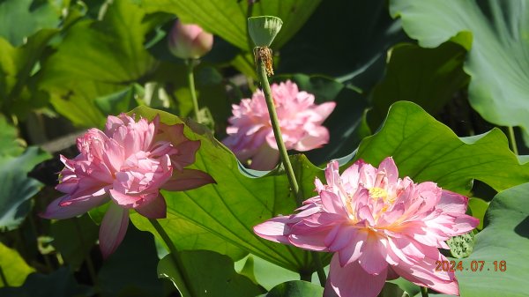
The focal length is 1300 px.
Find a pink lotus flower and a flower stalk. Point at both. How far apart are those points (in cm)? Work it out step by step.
Pink lotus flower: at (125, 174), depth ≈ 146.9 cm
Flower stalk: at (280, 142), depth ≈ 142.4 cm
Gap across the image ≈ 17.8 cm
Depth gap = 146.9 - 142.4 = 4.5 cm
Total distance = √(gap across the image² + depth gap²) = √(17.8² + 4.5²) = 18.4 cm
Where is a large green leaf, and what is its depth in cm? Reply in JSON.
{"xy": [231, 205], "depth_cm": 174.4}
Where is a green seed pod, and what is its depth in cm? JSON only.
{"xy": [264, 29], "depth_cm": 136.9}
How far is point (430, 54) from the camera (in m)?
2.37
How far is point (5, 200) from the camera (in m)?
2.32
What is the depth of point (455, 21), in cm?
221.8
